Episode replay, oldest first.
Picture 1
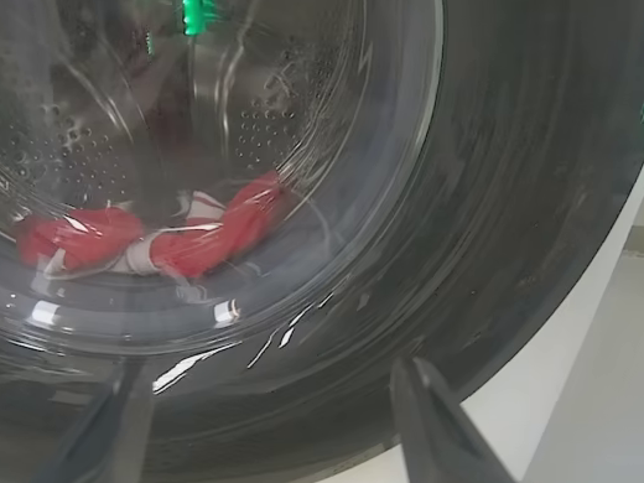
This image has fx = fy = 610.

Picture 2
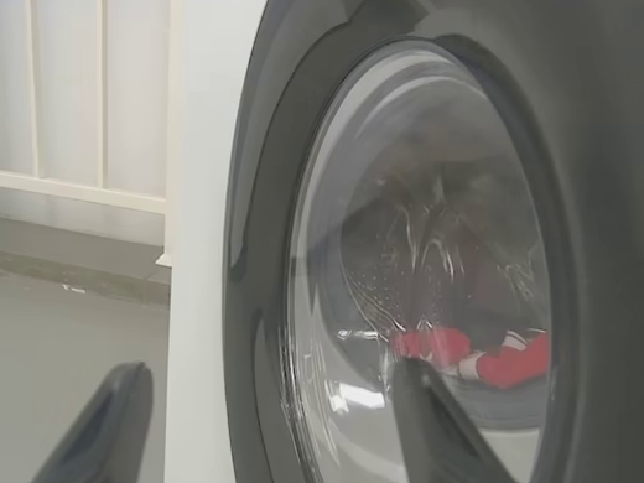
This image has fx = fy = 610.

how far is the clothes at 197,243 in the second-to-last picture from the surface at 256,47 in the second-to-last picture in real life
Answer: Roughly 0.13 m in a straight line.
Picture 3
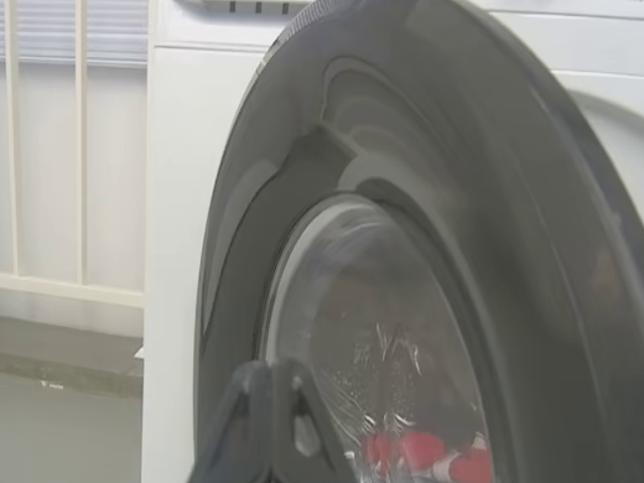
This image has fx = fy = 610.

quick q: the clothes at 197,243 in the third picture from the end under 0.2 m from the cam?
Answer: no
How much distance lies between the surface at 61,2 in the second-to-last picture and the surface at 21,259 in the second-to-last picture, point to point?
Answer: I get 0.68 m.
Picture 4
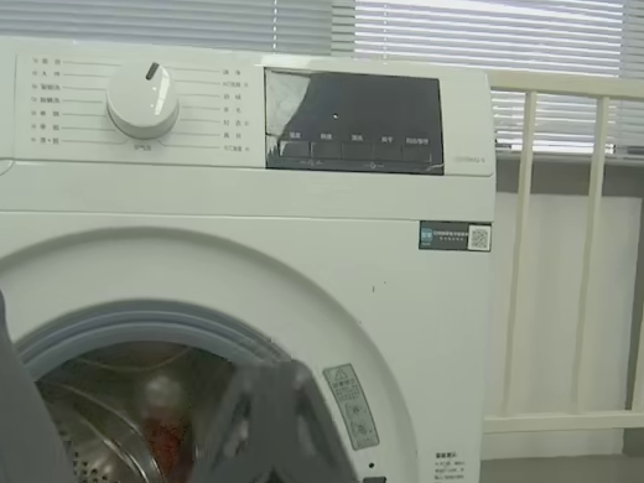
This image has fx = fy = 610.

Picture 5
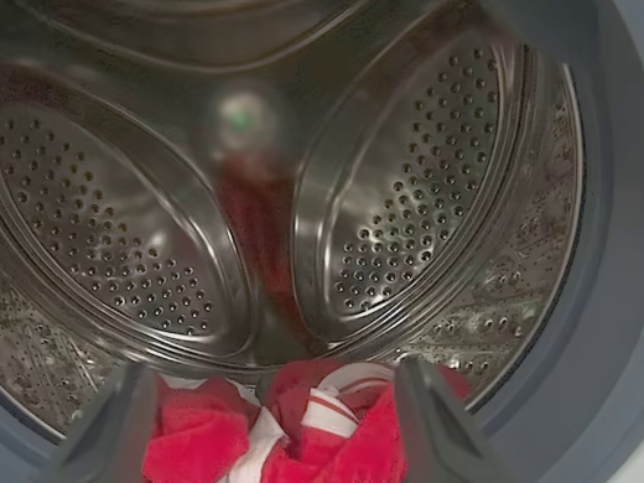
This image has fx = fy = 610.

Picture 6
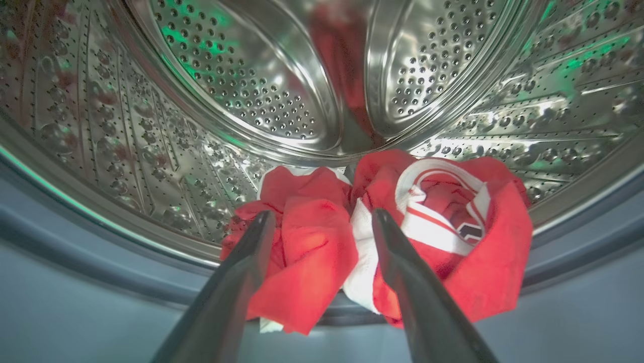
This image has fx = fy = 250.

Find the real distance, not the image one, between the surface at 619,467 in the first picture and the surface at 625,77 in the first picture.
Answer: I'd say 0.66 m.
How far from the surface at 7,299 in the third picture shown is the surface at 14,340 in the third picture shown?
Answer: Close to 0.21 m.
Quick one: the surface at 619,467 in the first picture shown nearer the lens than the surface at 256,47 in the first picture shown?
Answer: no
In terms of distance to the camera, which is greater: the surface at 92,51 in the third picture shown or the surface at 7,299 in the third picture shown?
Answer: Looks like the surface at 7,299 in the third picture shown.
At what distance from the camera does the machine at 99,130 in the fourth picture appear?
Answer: It's about 0.46 m away.
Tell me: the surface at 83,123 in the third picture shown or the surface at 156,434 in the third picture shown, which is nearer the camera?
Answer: Pretty sure it's the surface at 156,434 in the third picture shown.
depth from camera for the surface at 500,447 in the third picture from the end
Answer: About 1.69 m from the camera.
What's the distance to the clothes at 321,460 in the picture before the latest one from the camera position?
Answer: Approximately 0.31 m.
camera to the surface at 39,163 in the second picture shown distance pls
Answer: 1.69 m, roughly.
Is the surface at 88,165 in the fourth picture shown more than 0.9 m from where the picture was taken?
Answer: no
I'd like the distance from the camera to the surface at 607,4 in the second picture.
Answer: Estimated at 0.15 m.
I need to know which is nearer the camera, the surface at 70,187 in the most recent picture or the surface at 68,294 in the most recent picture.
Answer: Going with the surface at 68,294 in the most recent picture.
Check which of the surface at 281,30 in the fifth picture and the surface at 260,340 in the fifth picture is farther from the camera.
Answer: My answer is the surface at 260,340 in the fifth picture.
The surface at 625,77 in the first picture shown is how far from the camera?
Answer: Somewhere near 0.28 m.
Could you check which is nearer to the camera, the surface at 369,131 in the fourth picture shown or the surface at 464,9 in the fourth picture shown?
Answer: The surface at 369,131 in the fourth picture shown sits closer.
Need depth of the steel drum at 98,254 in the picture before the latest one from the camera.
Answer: 0.57 m from the camera.
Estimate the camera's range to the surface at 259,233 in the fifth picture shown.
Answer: About 0.57 m.
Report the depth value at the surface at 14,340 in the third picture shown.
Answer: Approximately 1.66 m.
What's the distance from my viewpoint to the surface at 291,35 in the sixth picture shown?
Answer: It's about 0.31 m away.
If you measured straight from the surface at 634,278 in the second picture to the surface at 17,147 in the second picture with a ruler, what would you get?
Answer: approx 1.84 m
